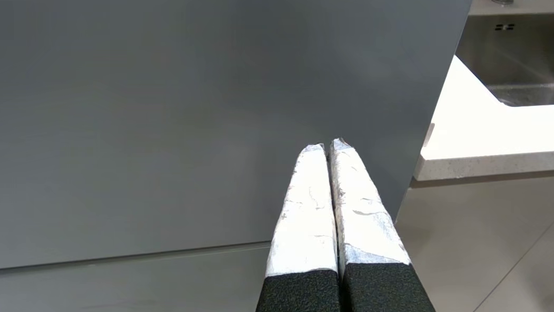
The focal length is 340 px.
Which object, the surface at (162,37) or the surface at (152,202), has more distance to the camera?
The surface at (152,202).
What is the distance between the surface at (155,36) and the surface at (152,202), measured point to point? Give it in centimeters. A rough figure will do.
~15 cm.
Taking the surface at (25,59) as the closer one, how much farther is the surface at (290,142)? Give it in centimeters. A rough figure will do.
~7 cm.
